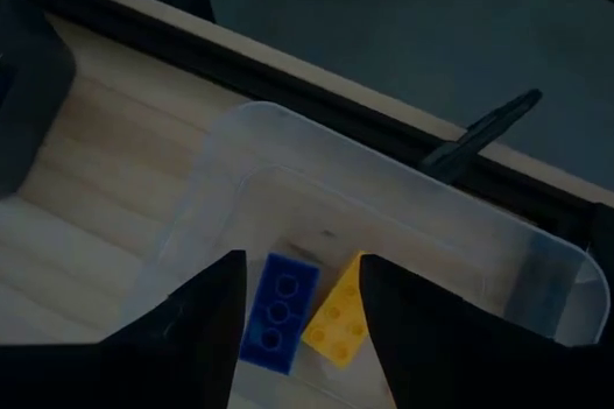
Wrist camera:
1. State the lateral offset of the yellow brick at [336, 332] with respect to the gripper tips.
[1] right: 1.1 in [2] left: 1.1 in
1
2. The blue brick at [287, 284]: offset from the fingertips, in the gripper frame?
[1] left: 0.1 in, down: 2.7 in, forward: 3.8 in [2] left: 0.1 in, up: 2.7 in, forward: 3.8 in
1
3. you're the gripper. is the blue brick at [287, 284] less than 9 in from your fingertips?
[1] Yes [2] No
1
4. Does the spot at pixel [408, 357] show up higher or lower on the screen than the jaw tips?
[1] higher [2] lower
2
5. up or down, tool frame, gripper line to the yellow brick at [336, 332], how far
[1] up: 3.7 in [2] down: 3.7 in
2
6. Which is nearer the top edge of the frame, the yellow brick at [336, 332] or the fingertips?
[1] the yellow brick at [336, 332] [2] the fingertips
2
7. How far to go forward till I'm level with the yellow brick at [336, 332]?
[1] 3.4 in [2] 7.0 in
1
